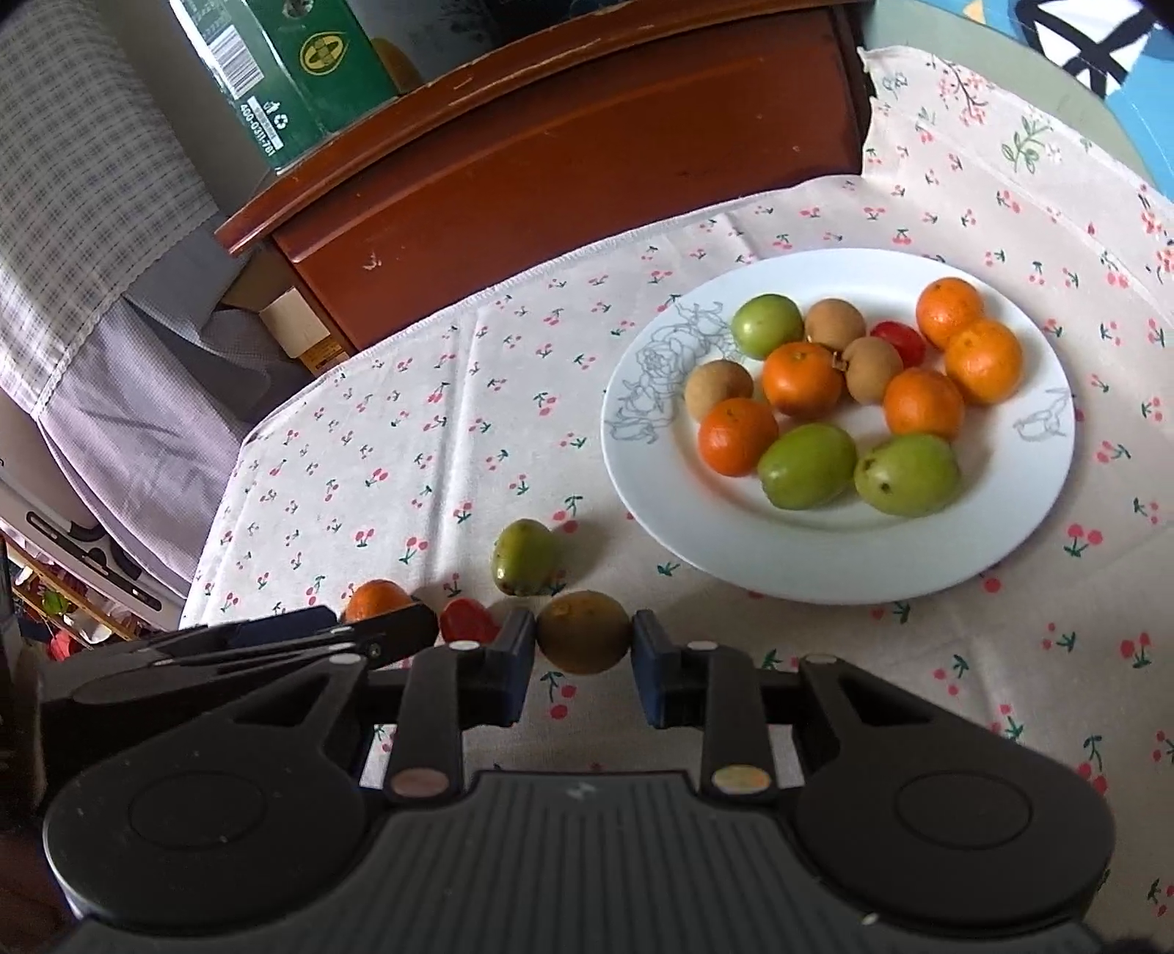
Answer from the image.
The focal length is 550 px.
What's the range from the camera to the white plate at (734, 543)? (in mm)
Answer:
177 millimetres
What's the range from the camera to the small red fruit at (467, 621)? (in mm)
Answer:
197 millimetres
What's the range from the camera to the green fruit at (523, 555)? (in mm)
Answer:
204 millimetres
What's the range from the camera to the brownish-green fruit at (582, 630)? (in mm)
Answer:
132 millimetres
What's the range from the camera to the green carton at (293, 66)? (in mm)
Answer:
229 millimetres
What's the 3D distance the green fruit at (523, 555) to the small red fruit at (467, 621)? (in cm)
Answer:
3.3 centimetres
